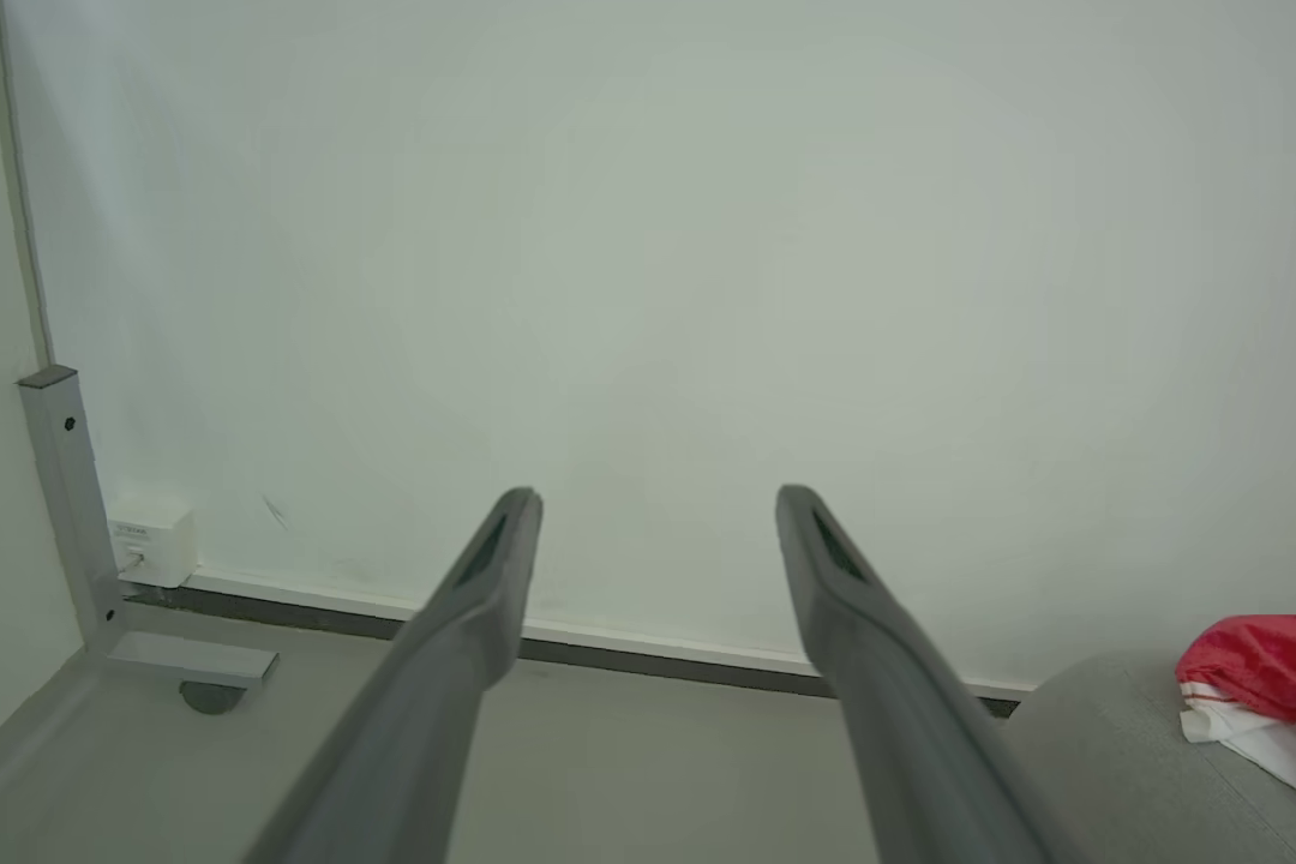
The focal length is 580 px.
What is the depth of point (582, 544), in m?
0.742
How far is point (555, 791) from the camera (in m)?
0.657
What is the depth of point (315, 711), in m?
0.672
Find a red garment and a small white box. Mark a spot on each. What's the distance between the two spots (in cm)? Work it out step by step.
Red garment: at (1254, 646), depth ≈ 46.7 cm
Small white box: at (150, 520), depth ≈ 65.5 cm
Offset across the image ≈ 109.5 cm
Depth offset = 65.5 - 46.7 = 18.8 cm
Total distance = √(offset across the image² + depth offset²) = √(109.5² + 18.8²) = 111.1 cm
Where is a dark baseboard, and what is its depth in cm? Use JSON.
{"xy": [172, 598], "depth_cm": 71.5}
